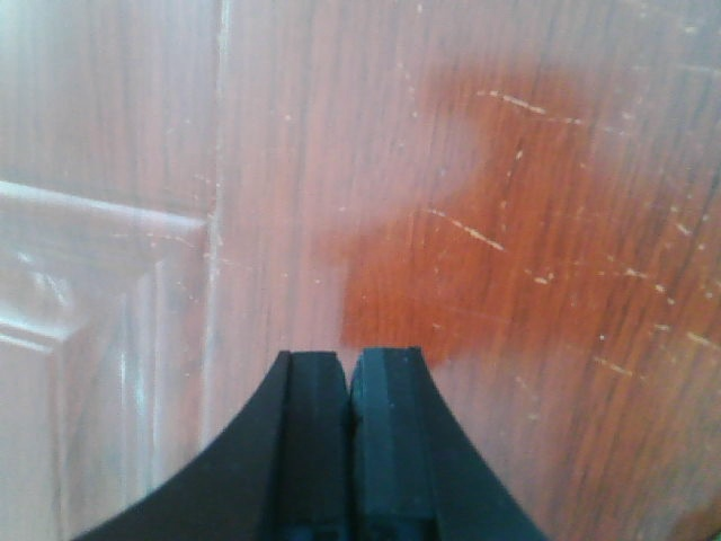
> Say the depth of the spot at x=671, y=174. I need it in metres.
0.119 metres.
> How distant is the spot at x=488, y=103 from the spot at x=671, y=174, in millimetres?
42 millimetres.
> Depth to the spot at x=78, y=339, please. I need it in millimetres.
175 millimetres.
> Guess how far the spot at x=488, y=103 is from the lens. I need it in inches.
4.9 inches.
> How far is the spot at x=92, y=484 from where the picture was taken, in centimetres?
19.2 centimetres.
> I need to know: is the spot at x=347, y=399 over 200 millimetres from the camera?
No.
